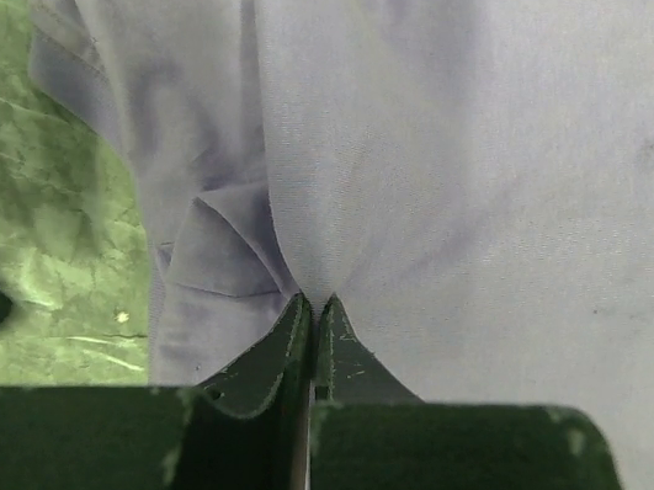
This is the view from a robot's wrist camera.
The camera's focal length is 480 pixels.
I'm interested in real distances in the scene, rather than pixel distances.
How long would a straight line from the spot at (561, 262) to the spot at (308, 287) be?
10.8 centimeters
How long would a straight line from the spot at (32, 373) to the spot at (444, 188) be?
17.9 centimeters
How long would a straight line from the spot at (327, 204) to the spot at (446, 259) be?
6.0 centimeters
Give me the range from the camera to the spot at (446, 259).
18.8 centimeters
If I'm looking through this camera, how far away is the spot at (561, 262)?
19.2 centimeters
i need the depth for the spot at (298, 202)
15.2 centimeters
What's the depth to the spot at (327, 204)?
15.6 centimeters
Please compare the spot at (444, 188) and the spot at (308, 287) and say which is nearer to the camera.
the spot at (308, 287)
